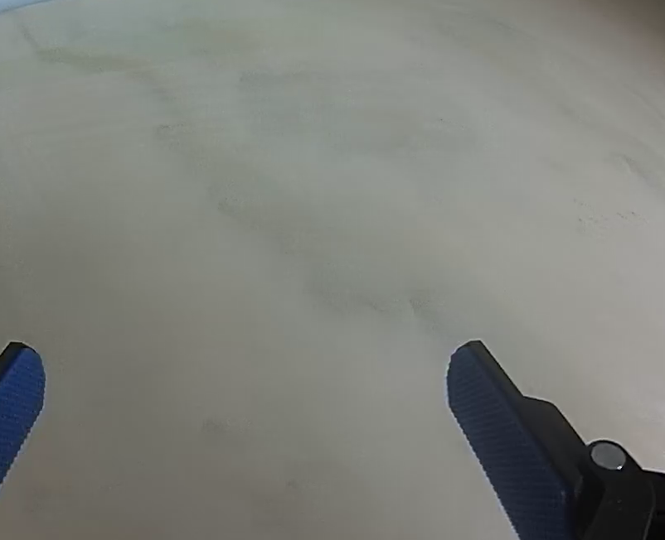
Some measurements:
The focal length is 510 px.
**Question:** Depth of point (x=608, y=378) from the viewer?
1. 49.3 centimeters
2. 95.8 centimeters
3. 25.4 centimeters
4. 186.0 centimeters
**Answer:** 3. 25.4 centimeters

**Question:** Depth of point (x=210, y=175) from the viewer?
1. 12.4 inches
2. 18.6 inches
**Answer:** 1. 12.4 inches

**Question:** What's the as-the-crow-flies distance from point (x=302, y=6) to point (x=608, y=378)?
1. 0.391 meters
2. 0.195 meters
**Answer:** 1. 0.391 meters

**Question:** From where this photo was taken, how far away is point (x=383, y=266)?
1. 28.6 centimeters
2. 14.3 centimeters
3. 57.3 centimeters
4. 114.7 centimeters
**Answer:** 1. 28.6 centimeters

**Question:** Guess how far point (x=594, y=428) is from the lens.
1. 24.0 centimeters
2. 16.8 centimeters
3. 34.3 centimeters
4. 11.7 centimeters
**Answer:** 1. 24.0 centimeters

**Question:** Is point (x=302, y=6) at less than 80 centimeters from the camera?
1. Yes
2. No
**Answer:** 1. Yes

